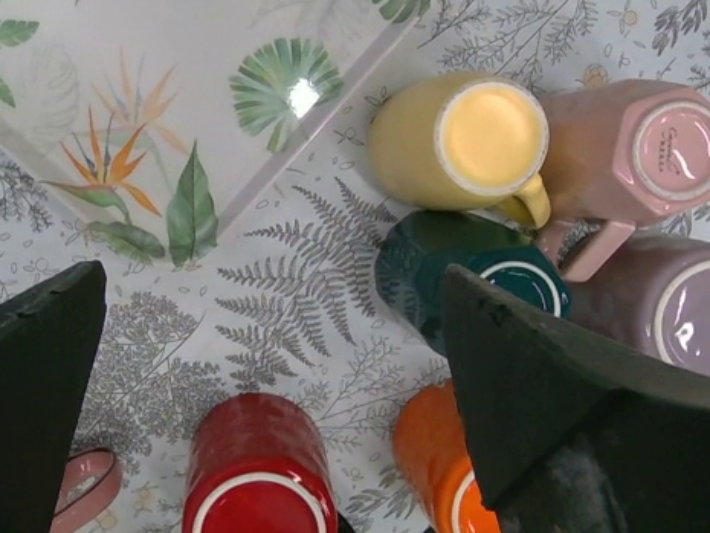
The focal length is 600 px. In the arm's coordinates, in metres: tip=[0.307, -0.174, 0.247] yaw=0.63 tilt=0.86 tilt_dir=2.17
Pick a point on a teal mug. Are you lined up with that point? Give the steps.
Teal mug: pixel (428, 243)
Where the gripper would land, going straight down: (255, 226)
Offset right in the image ~ 0.092 m
Offset up in the image ~ -0.004 m
Image right, in the arm's axes = (cos(yaw), sin(yaw)) = (cos(0.63), sin(0.63)) = (0.808, 0.589)
Image up, in the arm's axes = (-sin(yaw), cos(yaw)) = (-0.589, 0.808)
Move = offset right * image right + offset up * image up = 0.092 * (0.808, 0.589) + (-0.004) * (-0.589, 0.808) = (0.077, 0.051) m
New position = tip + move = (0.307, -0.174) + (0.077, 0.051) = (0.384, -0.123) m
Distance to move = sqrt(0.077**2 + 0.051**2) = 0.092 m
Lined up (within 0.02 m)? 0.092 >= 0.02, so no
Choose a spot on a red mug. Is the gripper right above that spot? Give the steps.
Red mug: pixel (258, 500)
Where the gripper would land, going straight down: (255, 226)
Offset right in the image ~ 0.003 m
Offset up in the image ~ -0.136 m
Image right, in the arm's axes = (cos(yaw), sin(yaw)) = (cos(0.63), sin(0.63)) = (0.808, 0.589)
Image up, in the arm's axes = (-sin(yaw), cos(yaw)) = (-0.589, 0.808)
Move = offset right * image right + offset up * image up = 0.003 * (0.808, 0.589) + (-0.136) * (-0.589, 0.808) = (0.083, -0.108) m
New position = tip + move = (0.307, -0.174) + (0.083, -0.108) = (0.390, -0.282) m
Distance to move = sqrt(0.083**2 + (-0.108)**2) = 0.136 m
Lined up (within 0.02 m)? 0.136 >= 0.02, so no
